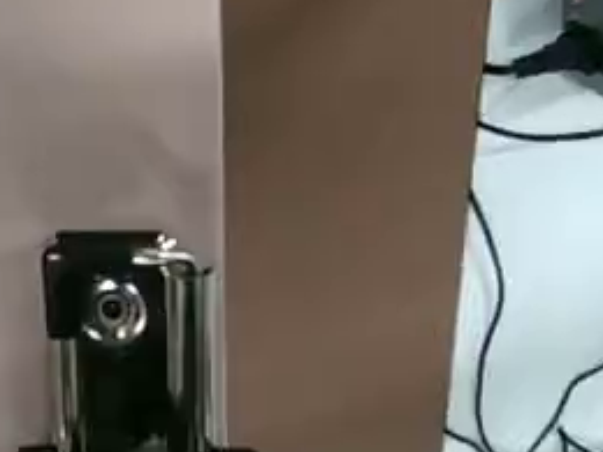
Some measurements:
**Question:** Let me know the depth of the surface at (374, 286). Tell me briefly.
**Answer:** From the lens, the surface at (374, 286) is about 65.4 cm away.

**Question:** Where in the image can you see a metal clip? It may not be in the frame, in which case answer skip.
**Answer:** (117, 404)

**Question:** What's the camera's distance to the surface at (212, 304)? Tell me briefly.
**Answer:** The surface at (212, 304) lies at roughly 15.0 cm from the camera.

